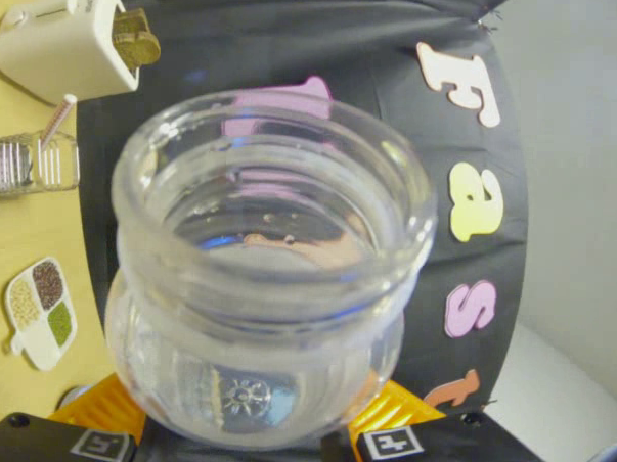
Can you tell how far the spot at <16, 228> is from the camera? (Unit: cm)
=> 31.0cm
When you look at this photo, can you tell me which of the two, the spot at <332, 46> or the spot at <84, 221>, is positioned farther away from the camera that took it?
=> the spot at <332, 46>
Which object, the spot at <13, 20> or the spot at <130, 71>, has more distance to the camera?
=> the spot at <130, 71>
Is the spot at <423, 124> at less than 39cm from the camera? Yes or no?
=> no
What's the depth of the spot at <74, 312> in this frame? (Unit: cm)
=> 42.7cm
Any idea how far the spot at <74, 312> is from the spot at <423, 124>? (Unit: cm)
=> 98.3cm
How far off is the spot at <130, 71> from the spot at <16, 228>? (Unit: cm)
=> 31.4cm
